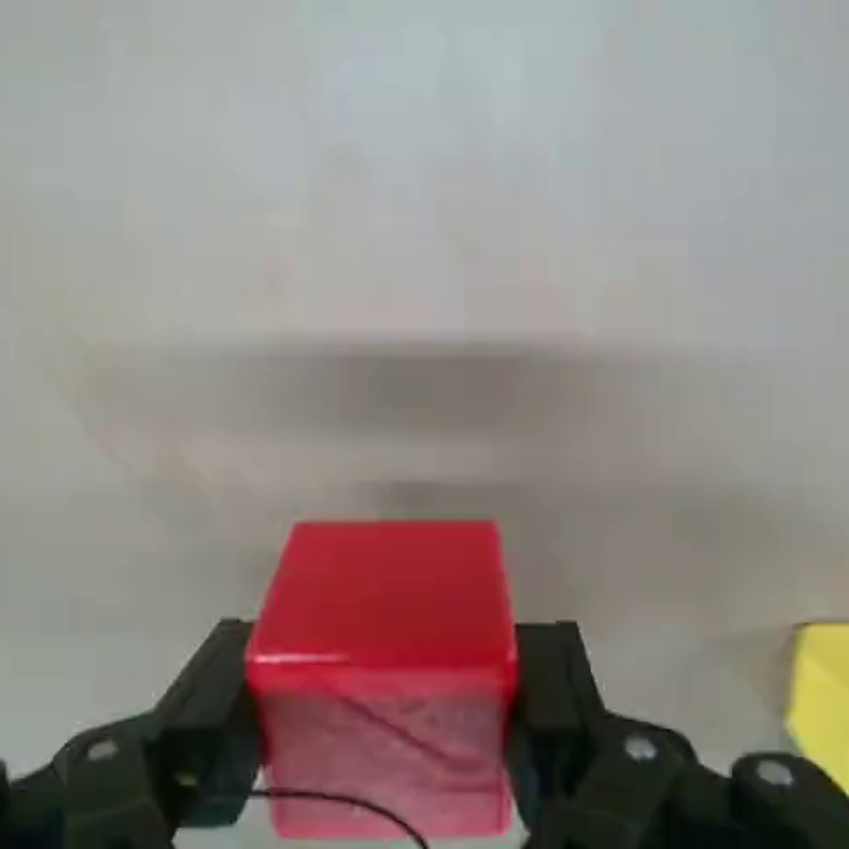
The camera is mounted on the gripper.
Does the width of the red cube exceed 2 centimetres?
yep
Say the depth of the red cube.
about 11 centimetres
